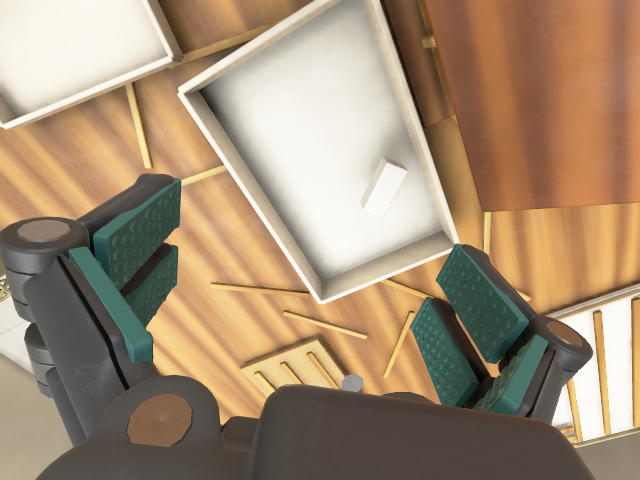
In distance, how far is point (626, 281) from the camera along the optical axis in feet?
1.43

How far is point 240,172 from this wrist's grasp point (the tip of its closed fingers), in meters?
0.20

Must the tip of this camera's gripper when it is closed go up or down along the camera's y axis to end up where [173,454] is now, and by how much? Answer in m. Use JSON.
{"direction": "down", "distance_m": 0.017}

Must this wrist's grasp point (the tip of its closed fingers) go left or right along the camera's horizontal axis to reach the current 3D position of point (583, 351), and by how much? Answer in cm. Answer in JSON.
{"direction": "right", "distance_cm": 7.6}

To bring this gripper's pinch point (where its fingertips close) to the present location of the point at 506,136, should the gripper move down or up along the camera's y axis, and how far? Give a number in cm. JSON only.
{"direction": "up", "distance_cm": 6.2}

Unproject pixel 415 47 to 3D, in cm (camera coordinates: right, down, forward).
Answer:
(8.2, -16.5, 26.5)

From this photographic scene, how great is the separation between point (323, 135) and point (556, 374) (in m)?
0.28

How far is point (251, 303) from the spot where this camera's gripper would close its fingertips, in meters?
0.33

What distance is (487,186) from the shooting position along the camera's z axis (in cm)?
17.6

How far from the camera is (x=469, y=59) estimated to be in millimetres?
142

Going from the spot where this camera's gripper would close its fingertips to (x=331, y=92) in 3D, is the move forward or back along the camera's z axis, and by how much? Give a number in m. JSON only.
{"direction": "forward", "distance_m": 0.161}

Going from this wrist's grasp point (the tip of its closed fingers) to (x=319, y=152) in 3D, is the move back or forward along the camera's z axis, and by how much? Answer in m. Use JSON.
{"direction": "forward", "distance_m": 0.189}

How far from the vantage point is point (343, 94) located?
0.30 meters

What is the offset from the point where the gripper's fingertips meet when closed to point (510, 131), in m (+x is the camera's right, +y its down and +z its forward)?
(0.097, -0.063, 0.016)

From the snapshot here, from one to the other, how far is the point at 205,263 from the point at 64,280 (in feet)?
1.17

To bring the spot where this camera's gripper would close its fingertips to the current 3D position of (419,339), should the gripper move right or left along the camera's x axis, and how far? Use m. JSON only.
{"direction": "right", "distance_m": 0.050}

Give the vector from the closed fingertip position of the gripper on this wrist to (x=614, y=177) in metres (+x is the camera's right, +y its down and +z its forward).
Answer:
(0.137, -0.038, 0.005)

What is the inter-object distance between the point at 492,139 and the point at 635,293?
445 mm

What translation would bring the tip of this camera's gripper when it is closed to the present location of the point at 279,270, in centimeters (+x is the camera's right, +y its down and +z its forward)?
(-5.1, 3.1, 27.8)

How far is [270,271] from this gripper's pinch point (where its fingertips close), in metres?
0.29
